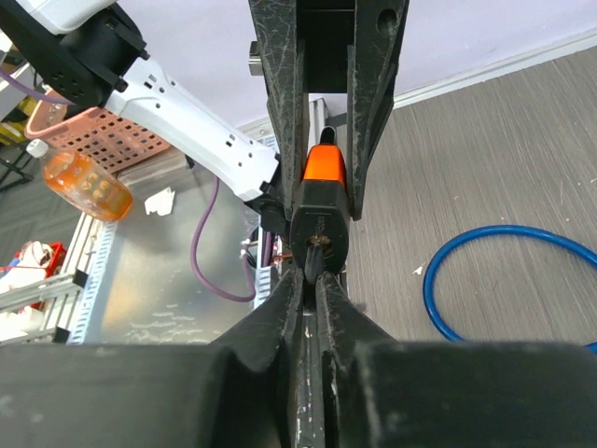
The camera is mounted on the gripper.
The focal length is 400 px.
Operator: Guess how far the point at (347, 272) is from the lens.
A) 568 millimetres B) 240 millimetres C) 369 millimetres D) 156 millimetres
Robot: A
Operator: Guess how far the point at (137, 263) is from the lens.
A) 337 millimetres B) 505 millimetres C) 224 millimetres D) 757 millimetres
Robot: D
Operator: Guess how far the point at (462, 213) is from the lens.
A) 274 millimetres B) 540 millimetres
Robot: B
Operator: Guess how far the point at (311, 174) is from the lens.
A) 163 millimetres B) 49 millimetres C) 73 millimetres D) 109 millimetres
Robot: A
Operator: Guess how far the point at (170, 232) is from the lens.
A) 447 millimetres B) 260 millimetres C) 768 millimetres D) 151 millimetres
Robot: C
